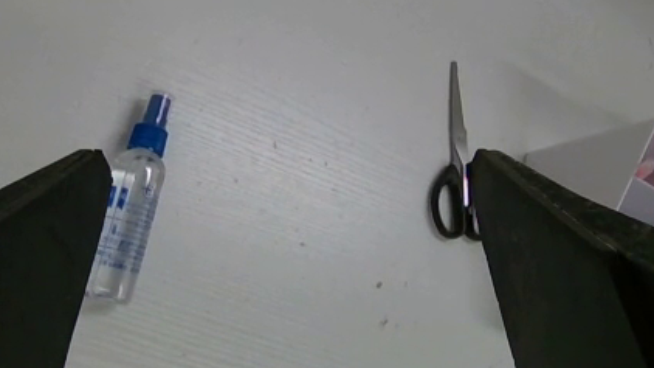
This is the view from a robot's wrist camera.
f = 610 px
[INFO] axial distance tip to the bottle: 9 cm
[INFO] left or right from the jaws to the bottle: Left
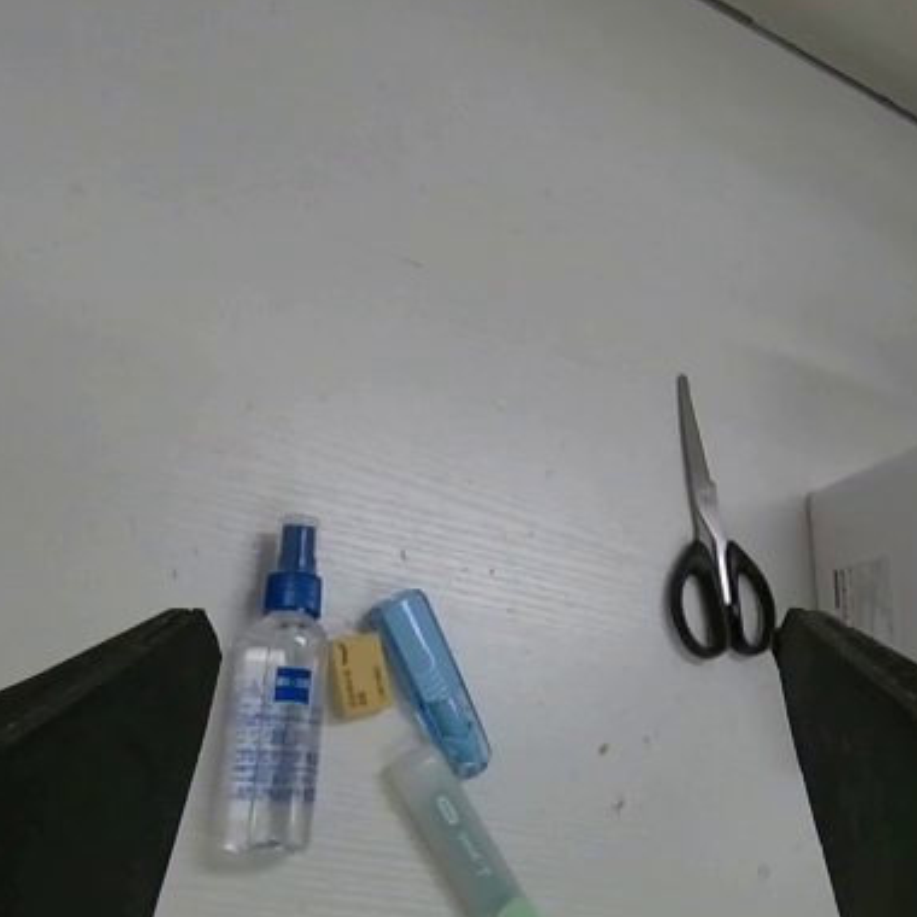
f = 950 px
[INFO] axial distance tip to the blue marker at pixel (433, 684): 12 cm
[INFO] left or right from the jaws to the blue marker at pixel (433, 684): Left
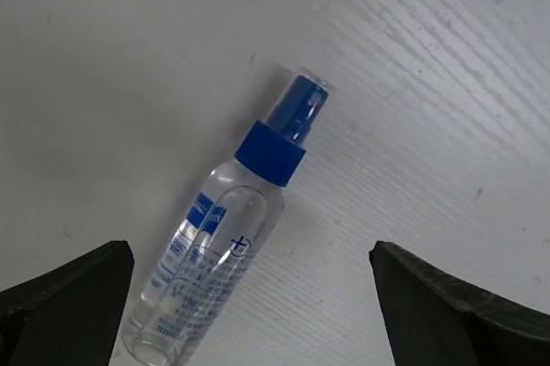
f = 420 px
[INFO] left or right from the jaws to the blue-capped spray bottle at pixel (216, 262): Left
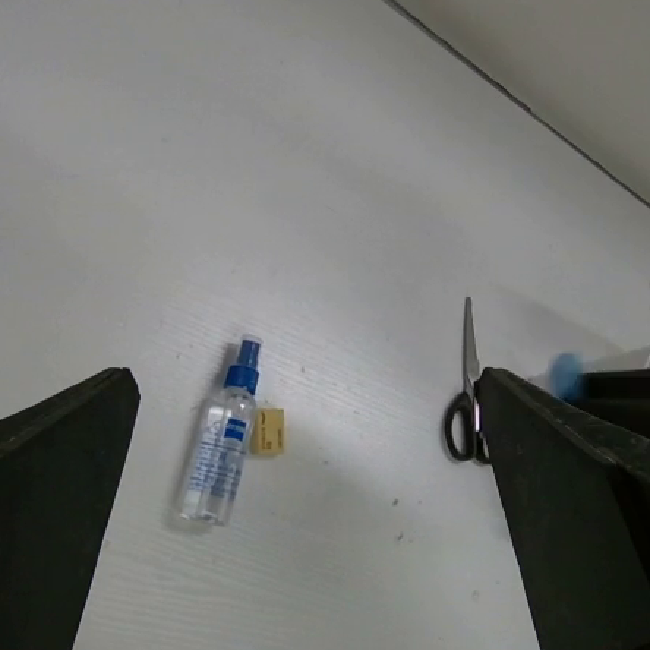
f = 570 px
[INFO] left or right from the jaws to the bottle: Left
